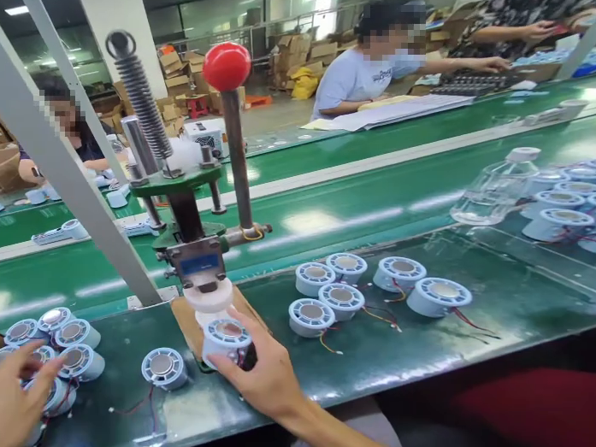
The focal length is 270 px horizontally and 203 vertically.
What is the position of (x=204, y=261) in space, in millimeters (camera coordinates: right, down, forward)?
(-89, 51, 263)

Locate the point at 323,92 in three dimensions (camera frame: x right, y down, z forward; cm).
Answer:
(10.2, -83.8, 151.6)

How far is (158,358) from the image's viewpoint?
1.038 ft

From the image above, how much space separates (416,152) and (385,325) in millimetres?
782

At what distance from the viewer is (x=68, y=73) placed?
1.920ft

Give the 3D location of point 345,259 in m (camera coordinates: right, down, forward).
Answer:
(0.073, 0.083, 0.533)

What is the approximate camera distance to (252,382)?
0.911 ft

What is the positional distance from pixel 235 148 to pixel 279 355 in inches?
11.48

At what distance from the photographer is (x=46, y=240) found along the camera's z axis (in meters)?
0.557

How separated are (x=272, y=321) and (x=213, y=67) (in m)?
0.443

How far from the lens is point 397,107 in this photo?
145.6cm

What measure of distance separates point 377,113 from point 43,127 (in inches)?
55.13

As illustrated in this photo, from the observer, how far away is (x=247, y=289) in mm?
506

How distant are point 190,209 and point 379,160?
2.928ft

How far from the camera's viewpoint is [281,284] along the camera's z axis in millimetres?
530

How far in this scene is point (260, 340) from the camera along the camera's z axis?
310 mm

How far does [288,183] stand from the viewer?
0.858 meters
